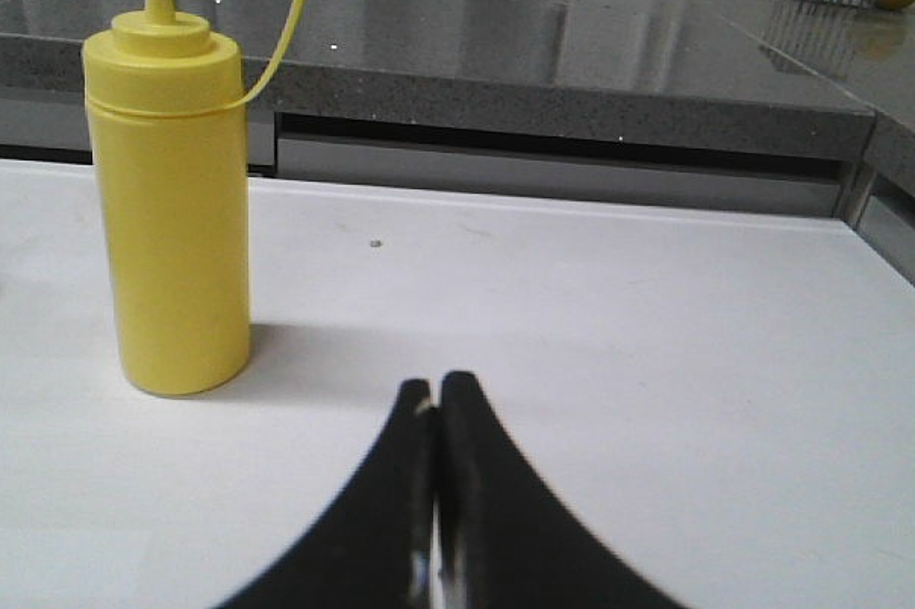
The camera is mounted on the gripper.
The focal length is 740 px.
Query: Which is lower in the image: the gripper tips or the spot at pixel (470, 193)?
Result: the gripper tips
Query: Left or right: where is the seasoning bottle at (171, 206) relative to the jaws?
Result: left
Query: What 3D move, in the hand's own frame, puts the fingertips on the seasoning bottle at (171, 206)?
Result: 11.5 cm to the left; 3.0 cm down; 19.6 cm forward
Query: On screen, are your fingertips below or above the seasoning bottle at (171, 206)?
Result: below
